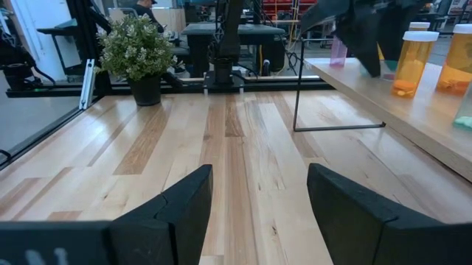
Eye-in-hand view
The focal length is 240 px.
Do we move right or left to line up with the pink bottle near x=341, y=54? right
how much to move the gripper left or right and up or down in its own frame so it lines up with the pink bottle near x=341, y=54 right 5.9 in / up 1.6 in
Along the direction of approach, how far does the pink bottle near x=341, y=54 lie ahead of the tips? 11.8 in
